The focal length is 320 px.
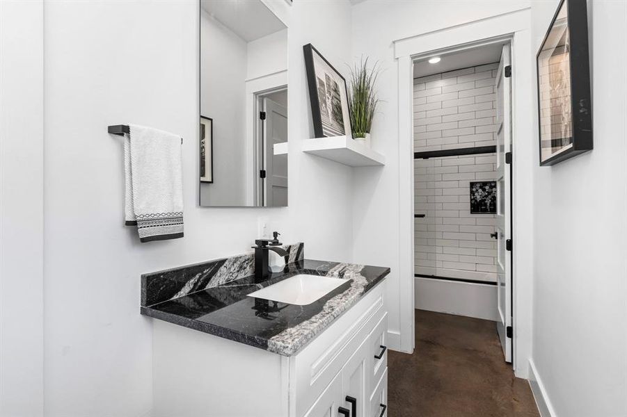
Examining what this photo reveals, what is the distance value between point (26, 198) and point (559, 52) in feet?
6.64

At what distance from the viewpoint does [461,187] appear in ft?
12.5

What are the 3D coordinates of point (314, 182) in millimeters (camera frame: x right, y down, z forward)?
(5, -174, 2141)

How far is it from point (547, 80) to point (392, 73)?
3.84ft

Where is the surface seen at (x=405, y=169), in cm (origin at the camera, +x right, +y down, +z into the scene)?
(73, -31, 255)

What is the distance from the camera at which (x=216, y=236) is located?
4.50 feet

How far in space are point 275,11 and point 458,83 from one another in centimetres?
280

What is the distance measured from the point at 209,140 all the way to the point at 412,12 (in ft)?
6.93

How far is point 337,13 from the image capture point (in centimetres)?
249

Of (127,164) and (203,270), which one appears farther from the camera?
(203,270)

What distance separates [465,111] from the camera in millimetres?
3756

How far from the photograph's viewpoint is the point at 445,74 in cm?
384

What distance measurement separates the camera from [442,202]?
390 cm

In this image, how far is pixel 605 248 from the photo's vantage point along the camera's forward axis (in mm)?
1078

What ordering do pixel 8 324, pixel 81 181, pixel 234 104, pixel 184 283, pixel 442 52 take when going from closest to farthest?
1. pixel 8 324
2. pixel 81 181
3. pixel 184 283
4. pixel 234 104
5. pixel 442 52

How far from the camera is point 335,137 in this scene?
75.4 inches

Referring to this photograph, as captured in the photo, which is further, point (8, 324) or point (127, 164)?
point (127, 164)

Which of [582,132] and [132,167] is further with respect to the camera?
[582,132]

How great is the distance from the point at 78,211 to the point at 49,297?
23cm

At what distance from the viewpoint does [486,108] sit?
365 cm

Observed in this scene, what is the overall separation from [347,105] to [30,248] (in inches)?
84.8

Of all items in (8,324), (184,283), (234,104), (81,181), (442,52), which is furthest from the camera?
(442,52)

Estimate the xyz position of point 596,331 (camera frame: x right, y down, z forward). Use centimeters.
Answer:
(100, 43, 114)
